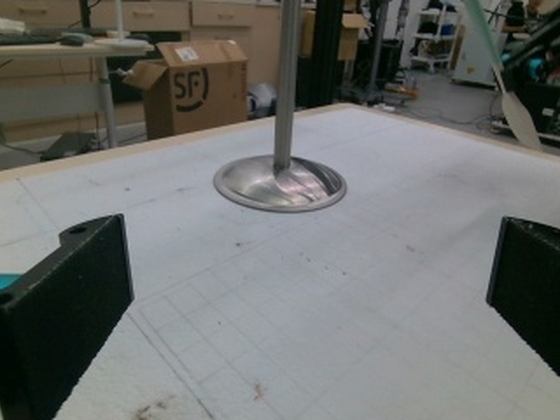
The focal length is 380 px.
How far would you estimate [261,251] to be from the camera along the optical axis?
12.43 inches

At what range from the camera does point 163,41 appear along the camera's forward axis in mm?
2533

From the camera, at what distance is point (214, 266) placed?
29.2 cm

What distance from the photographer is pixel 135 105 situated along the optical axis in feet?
8.57

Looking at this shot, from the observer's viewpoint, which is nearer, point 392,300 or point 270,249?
point 392,300

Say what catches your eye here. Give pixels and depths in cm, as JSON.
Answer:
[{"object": "desk", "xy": [7, 53], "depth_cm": 121.2}]

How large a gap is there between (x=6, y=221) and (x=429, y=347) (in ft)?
1.16

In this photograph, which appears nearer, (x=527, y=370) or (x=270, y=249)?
(x=527, y=370)

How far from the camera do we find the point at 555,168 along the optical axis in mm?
556

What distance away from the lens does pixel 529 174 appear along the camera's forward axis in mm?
528

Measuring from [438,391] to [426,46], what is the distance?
4.68 m

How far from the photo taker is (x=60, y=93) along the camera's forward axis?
172.0cm

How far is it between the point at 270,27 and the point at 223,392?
329.4 centimetres

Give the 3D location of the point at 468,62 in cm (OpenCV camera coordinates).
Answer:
(194.4, -153.0, 395.0)

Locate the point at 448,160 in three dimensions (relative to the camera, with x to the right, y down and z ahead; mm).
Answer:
(244, -72, 554)

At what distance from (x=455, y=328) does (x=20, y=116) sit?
77.02 inches

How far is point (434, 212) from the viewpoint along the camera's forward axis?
402 mm

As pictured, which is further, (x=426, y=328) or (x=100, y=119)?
(x=100, y=119)
